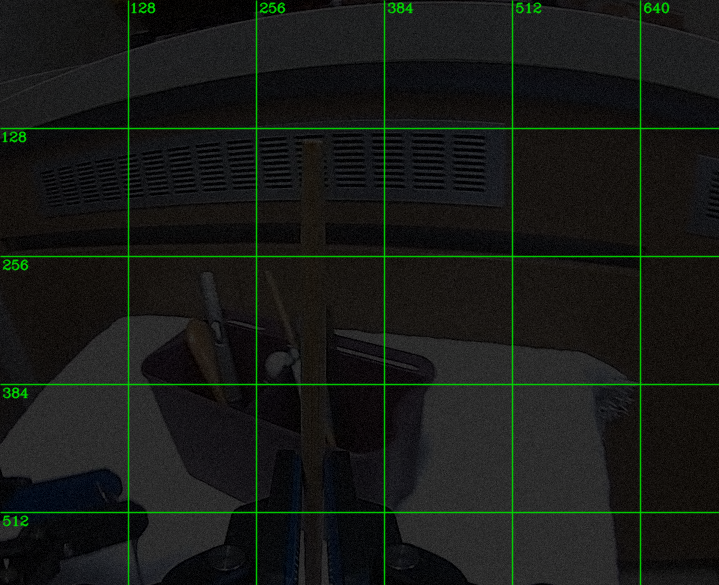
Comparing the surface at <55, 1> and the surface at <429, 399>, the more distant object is the surface at <55, 1>.
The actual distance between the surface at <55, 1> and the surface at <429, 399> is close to 1.006 metres.
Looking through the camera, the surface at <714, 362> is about 0.430 metres away.
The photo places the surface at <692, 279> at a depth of 0.401 metres.
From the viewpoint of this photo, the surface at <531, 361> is 0.458 metres away.
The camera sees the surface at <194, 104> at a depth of 0.445 metres.
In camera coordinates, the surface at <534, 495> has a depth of 0.312 metres.
